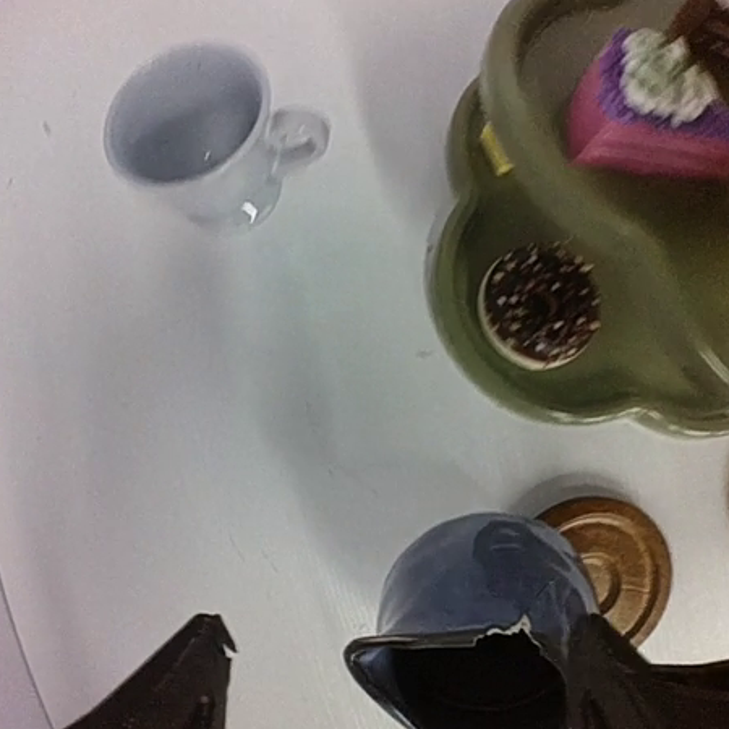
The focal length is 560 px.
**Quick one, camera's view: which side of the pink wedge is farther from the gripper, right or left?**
Right.

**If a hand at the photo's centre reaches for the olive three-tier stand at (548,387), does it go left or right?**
Right.

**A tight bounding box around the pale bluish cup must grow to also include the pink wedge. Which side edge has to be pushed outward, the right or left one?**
Right.

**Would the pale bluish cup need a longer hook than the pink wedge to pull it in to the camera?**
Yes.

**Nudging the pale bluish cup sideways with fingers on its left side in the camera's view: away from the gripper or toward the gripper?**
Toward the gripper.

